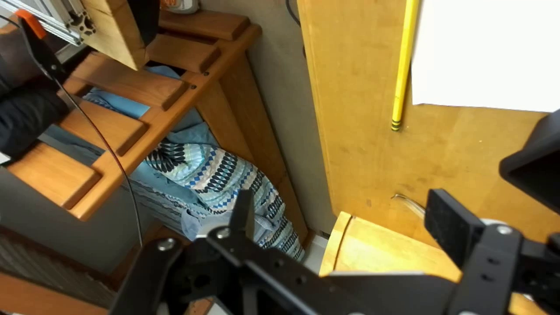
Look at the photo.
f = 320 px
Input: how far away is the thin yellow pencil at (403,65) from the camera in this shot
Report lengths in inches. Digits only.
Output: 9.7
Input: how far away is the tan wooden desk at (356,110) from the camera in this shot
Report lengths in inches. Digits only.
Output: 12.4
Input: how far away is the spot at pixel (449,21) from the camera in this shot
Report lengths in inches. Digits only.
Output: 8.1
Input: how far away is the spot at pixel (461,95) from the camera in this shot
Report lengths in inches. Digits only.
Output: 9.6
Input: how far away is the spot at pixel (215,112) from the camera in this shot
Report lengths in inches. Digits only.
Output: 52.1
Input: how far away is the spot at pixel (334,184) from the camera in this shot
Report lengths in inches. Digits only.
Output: 18.0
